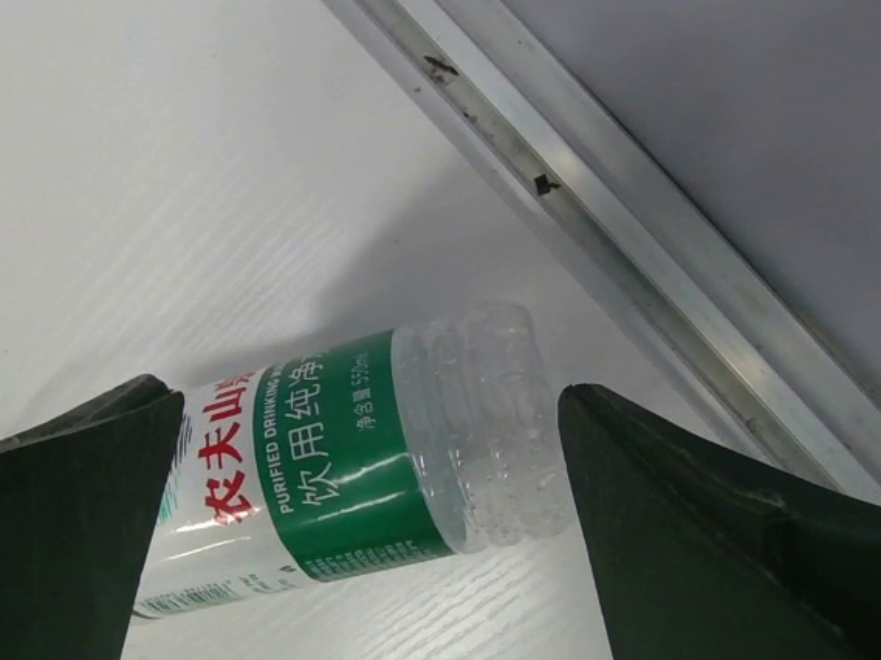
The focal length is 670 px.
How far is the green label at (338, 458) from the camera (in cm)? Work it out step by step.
Actual size ≈ 5.7 cm
Opposite edges: (311, 355), (369, 571)
Size in pixels = √((369 − 311)² + (571 − 355)²) = 224 px
Depth = focal length × actual size ÷ size in pixels = 670 × 5.7 ÷ 224 = 17.0 cm
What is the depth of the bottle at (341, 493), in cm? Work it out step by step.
Actual size ≈ 5.7 cm
Opposite edges: (313, 354), (358, 574)
Size in pixels = √((358 − 313)² + (574 − 354)²) = 225 px
Depth = focal length × actual size ÷ size in pixels = 670 × 5.7 ÷ 225 = 17.0 cm
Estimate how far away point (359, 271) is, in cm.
22.0
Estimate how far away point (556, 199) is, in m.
0.21
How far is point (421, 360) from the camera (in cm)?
16.2
